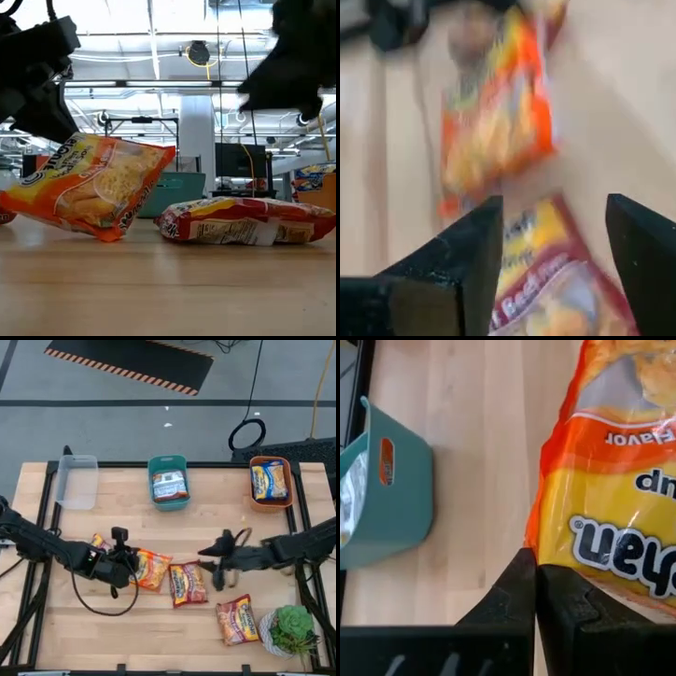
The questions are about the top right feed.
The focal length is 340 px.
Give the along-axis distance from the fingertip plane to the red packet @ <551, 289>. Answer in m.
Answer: 0.064
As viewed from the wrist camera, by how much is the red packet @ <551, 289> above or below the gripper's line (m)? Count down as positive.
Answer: +0.093
